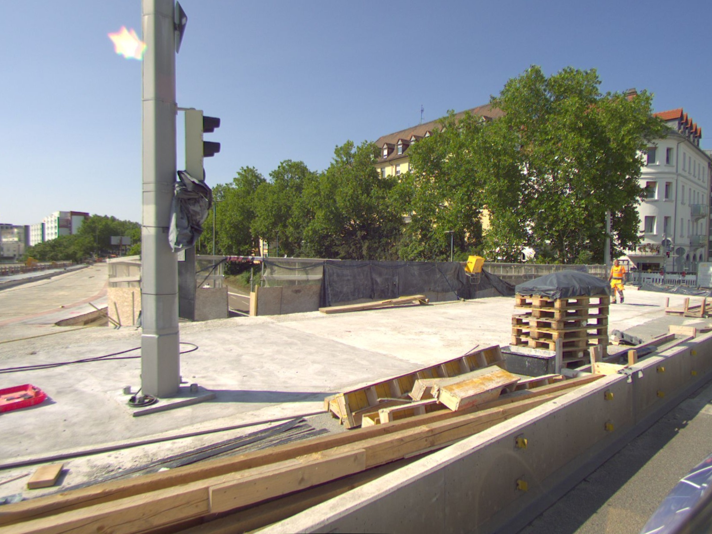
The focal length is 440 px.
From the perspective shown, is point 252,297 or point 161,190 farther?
point 252,297

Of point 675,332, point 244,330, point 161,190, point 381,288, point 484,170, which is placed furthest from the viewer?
point 484,170

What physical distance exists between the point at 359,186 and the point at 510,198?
2015 cm

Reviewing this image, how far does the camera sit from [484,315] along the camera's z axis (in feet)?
41.5

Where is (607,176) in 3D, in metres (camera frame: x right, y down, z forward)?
(17.73, -6.15, 31.84)

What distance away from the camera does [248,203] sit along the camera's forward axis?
7554cm

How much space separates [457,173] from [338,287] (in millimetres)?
28992

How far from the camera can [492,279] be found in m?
20.4

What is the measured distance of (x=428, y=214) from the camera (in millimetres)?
41560

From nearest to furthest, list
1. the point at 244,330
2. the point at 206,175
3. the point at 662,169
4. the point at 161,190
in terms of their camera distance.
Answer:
1. the point at 161,190
2. the point at 206,175
3. the point at 244,330
4. the point at 662,169

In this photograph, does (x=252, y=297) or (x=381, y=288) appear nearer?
(x=252, y=297)

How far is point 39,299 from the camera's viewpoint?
743 inches

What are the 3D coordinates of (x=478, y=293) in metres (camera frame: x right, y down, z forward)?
(5.38, 1.14, 19.66)

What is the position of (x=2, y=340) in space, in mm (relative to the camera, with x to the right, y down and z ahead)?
(-6583, 1320, 8017)

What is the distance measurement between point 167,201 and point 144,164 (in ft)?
1.46

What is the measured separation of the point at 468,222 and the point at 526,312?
111 feet

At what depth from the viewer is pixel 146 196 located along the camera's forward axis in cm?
473

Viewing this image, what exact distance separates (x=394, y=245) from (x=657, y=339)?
129ft

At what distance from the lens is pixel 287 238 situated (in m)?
68.4

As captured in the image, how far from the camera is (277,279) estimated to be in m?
12.3

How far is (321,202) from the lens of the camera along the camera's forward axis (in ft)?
170

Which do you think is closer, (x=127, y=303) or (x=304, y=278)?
(x=127, y=303)

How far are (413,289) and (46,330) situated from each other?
1128cm
